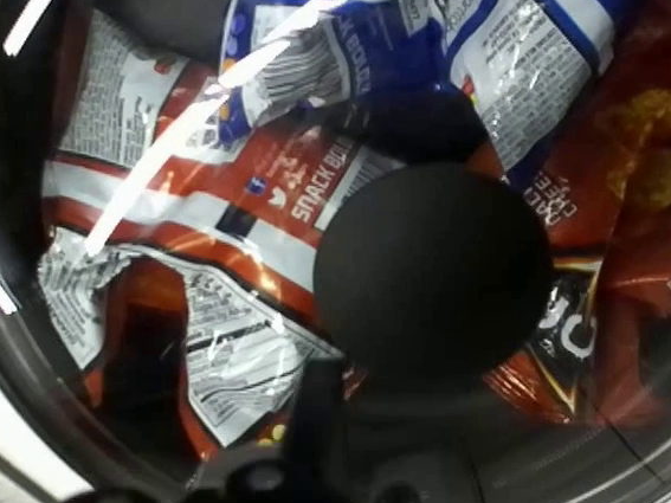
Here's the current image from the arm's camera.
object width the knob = 61 mm
